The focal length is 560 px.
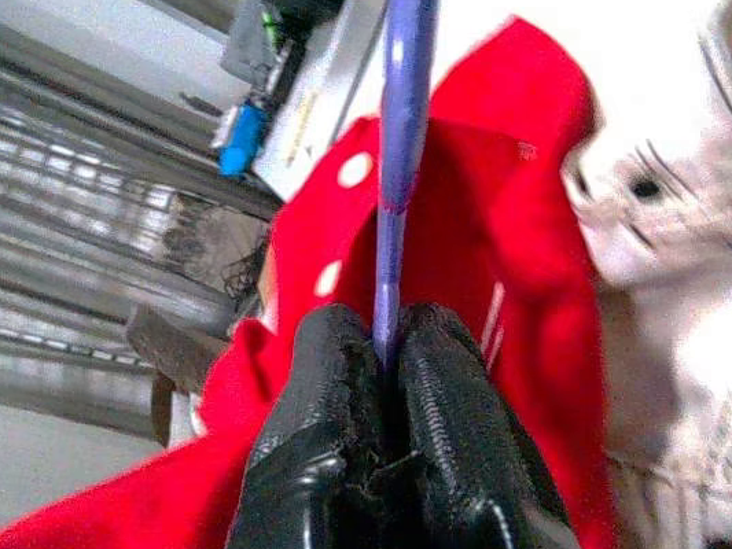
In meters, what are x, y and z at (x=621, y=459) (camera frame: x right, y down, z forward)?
(0.071, 0.051, 0.156)

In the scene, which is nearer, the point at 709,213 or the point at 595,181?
the point at 709,213

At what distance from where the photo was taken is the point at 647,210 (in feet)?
0.46

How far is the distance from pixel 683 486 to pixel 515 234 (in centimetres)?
8.5

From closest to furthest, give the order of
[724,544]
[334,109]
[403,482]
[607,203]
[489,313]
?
[403,482] → [724,544] → [607,203] → [489,313] → [334,109]

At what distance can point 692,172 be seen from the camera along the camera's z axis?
12.4cm

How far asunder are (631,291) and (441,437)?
0.397 feet

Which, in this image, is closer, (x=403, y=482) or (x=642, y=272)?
(x=403, y=482)

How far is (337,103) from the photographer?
76.8 cm

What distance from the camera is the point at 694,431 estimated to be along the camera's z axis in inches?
5.49

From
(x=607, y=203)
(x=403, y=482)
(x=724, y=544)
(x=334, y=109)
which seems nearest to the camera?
(x=403, y=482)

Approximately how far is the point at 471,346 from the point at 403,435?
0.055 ft

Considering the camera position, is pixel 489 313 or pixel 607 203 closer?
pixel 607 203

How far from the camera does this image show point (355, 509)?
5.7 centimetres

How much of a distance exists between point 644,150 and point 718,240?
0.086ft

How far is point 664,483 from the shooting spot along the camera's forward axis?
0.463 ft

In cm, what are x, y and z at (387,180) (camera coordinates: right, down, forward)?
(0.3, -1.2, 7.4)

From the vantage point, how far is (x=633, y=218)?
0.14 metres

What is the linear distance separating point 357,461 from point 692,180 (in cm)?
10.5

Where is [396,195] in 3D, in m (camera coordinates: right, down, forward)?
(0.004, -0.010, 0.074)

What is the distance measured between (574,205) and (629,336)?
0.137 feet

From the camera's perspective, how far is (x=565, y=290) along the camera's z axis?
17.5cm

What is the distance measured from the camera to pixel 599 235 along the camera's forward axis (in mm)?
160
